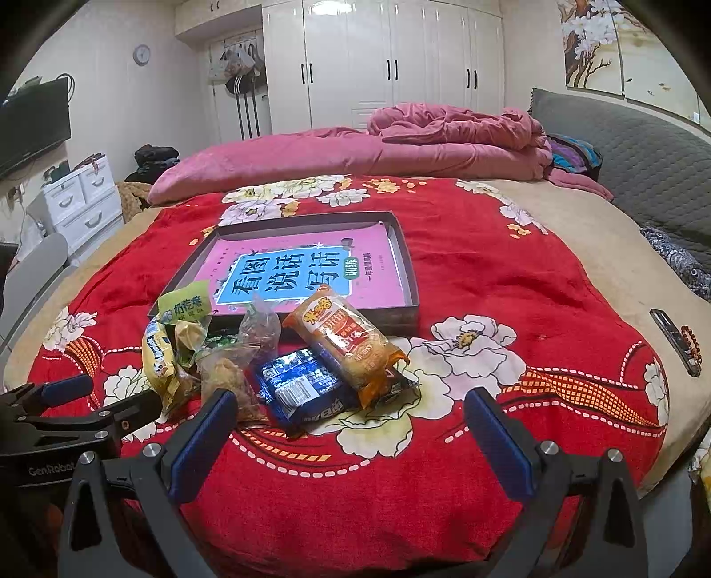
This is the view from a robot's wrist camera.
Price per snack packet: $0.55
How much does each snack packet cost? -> $0.55 per packet
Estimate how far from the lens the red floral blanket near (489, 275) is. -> ~31.6 cm.
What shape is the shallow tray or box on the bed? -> It is rectangular.
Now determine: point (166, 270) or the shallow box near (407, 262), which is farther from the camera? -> Point (166, 270).
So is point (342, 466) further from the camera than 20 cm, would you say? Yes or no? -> No.
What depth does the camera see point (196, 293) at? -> ~24.0 cm.
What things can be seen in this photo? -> There is a bed with red and pink bedding, a shallow box with Chinese writing, several snack packages, white wardrobes, a small set of white drawers, a wall-mounted screen and robot grippers.
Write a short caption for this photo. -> A robot's grippers reach toward packaged snacks and a shallow box on a bed with a red floral blanket.
